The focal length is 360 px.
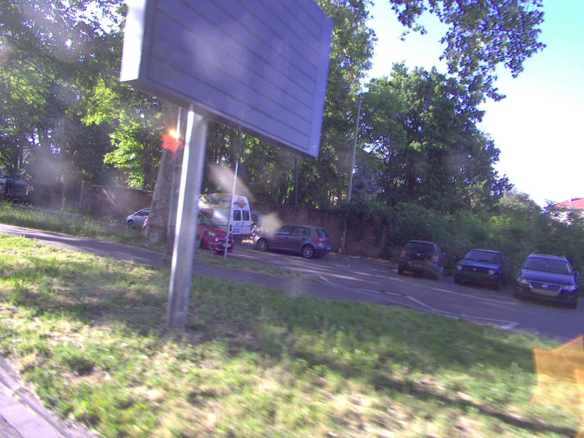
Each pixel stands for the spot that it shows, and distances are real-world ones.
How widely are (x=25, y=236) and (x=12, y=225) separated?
4.26 metres

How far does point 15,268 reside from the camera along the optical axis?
256 inches

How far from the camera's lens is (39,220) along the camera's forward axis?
1310 centimetres

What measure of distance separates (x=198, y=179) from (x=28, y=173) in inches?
2177

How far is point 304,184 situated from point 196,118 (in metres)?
28.7

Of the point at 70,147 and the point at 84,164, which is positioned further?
the point at 70,147

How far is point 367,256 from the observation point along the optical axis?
20.2 meters

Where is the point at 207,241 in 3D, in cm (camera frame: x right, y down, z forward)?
(-295, 77, 1288)

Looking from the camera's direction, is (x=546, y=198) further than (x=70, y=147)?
No

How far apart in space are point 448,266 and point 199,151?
653 inches

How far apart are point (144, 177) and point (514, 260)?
27730mm

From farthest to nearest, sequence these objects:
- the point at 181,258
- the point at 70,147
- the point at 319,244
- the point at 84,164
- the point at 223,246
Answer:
1. the point at 70,147
2. the point at 84,164
3. the point at 319,244
4. the point at 223,246
5. the point at 181,258

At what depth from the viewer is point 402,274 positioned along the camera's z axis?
1486 centimetres

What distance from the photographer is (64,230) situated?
12.2 m

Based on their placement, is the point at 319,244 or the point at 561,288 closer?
the point at 561,288

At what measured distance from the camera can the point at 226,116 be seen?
4.19 metres

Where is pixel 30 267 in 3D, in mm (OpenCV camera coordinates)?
(-4556, 819, 6538)

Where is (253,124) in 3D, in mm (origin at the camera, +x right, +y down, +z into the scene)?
(-458, -1114, 4482)

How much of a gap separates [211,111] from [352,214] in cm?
1693

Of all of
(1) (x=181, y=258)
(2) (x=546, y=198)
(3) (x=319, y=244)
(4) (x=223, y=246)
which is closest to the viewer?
(1) (x=181, y=258)

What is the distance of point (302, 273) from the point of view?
11622mm

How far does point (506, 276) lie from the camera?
1458cm

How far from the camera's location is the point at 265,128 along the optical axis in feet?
15.2
